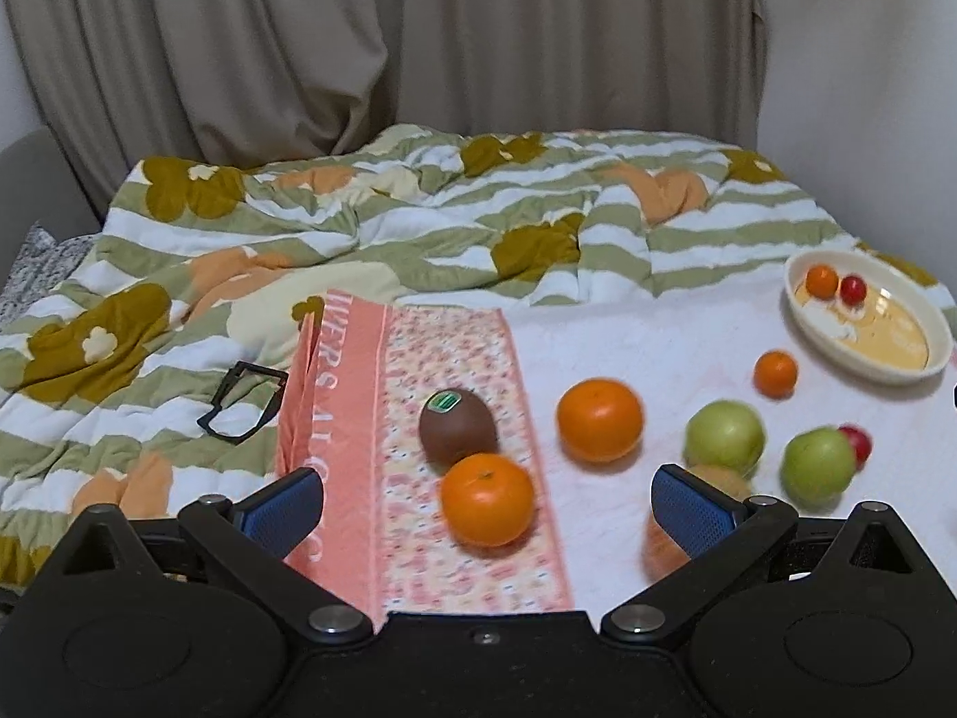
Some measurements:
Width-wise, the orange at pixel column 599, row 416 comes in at 2.2 inches.
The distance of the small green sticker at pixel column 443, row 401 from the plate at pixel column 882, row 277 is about 19.6 inches.
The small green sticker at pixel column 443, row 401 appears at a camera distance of 13.4 inches.
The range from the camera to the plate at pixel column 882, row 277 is 17.5 inches.
